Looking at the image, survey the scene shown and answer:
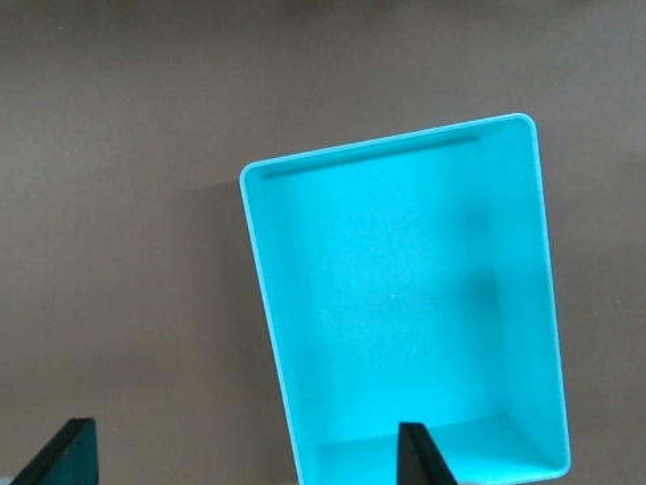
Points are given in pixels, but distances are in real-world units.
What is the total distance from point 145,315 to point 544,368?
15.22 inches

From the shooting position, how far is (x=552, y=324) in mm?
438

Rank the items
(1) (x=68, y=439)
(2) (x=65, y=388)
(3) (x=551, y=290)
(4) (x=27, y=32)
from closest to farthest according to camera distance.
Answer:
(1) (x=68, y=439) → (3) (x=551, y=290) → (4) (x=27, y=32) → (2) (x=65, y=388)

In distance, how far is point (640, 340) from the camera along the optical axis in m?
0.56

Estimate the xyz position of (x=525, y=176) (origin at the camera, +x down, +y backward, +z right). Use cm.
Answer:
(-5.5, -43.9, 16.8)

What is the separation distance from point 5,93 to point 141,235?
19.4cm

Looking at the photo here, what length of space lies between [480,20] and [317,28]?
157 mm

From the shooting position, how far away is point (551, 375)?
1.493 ft

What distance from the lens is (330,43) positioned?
49.9cm

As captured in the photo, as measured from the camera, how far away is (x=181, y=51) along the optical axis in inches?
19.35

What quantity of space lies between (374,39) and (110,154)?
28.4 centimetres

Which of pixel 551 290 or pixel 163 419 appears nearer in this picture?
pixel 551 290

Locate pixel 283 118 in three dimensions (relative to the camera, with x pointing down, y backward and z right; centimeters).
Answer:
(-12.2, -50.6, -4.0)

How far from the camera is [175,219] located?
0.51m

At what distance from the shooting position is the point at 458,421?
0.56 meters

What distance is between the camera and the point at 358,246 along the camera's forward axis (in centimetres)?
52.6

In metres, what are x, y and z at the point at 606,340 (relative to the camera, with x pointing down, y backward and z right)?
(0.103, -0.555, 0.296)

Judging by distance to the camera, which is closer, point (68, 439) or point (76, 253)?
point (68, 439)

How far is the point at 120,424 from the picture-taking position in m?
0.54

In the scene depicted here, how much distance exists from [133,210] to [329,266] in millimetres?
208

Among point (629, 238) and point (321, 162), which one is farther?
point (629, 238)

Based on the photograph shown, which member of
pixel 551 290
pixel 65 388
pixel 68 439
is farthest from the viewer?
pixel 65 388

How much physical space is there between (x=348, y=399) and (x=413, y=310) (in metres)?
0.12
